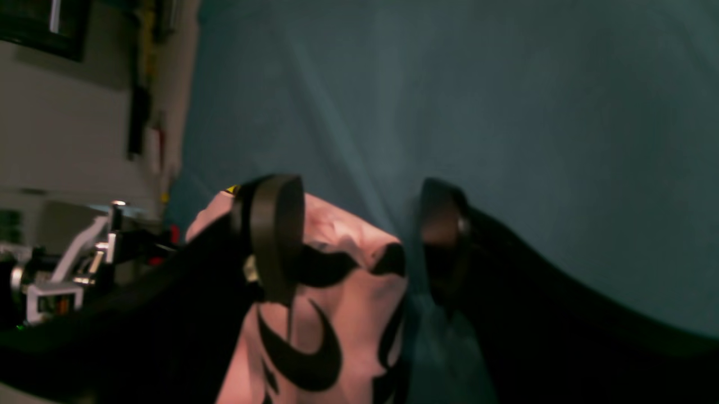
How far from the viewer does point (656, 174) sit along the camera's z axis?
3.36 inches

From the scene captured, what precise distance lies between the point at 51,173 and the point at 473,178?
143.1 cm

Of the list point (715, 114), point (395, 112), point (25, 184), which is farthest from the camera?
point (25, 184)

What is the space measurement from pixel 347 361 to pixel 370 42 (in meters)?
0.17

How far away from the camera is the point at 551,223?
0.342 ft

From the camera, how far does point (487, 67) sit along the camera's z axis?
127 mm

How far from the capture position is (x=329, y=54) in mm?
218

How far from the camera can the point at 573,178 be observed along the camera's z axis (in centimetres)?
10.1

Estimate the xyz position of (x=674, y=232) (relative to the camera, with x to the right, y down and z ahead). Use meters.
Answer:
(0.084, 0.008, 0.081)

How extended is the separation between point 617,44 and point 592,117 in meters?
0.02

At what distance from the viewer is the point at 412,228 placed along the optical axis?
0.15 m

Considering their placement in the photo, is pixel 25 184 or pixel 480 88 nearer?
pixel 480 88

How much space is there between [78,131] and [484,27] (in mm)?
1394

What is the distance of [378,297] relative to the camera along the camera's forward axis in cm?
10.9

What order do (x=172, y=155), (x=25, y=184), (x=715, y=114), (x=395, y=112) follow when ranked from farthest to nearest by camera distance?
(x=25, y=184) > (x=172, y=155) > (x=395, y=112) > (x=715, y=114)

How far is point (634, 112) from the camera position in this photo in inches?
3.55

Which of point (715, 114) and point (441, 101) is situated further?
point (441, 101)

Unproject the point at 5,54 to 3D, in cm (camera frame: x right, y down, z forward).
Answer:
(-105.5, -43.9, 88.7)

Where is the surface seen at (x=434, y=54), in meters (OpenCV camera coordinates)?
(0.036, -0.072, 0.149)

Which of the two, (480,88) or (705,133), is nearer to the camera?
(705,133)

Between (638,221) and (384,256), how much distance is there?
0.08 metres

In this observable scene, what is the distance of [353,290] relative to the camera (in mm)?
110

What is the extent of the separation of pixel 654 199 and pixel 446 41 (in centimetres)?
10.3
